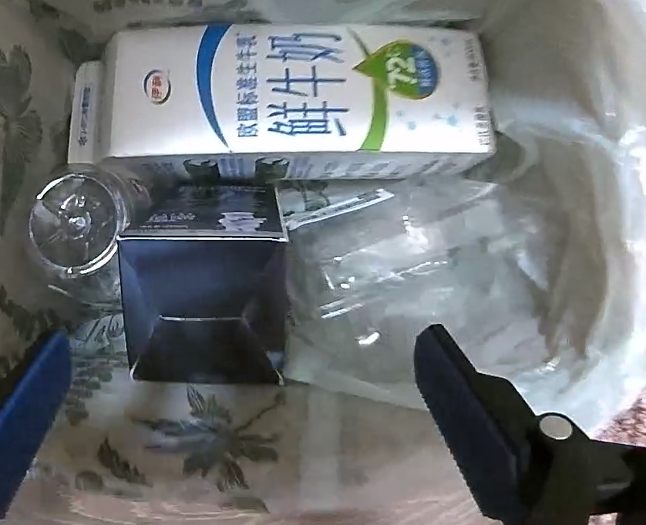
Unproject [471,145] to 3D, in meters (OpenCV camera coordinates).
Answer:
(0.079, -0.058, 0.235)

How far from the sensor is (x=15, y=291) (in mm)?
179

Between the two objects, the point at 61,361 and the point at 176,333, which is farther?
the point at 176,333

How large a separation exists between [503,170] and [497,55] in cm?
6.1

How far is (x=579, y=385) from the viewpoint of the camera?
15.6cm

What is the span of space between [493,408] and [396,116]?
0.170 m

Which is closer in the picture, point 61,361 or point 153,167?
point 61,361

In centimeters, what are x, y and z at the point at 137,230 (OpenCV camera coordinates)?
(-6.8, -1.1, 16.6)

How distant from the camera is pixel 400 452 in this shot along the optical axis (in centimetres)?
15.6

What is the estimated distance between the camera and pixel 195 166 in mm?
230

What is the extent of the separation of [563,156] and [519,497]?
157mm

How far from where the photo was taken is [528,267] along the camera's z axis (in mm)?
226

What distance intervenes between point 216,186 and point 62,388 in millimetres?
168

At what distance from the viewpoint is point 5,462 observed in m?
0.073

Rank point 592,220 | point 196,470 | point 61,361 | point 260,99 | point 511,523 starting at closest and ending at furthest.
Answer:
point 511,523 → point 61,361 → point 196,470 → point 592,220 → point 260,99

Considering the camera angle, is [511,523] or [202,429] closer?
[511,523]

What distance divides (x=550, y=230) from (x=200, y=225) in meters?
0.157

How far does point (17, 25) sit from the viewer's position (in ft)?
0.473

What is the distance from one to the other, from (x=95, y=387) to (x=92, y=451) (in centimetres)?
3.5

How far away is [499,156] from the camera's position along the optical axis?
9.36 inches

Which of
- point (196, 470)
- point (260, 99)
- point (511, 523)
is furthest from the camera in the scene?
point (260, 99)

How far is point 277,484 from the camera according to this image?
0.146 meters

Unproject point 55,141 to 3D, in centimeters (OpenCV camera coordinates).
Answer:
(-13.1, -5.8, 20.1)
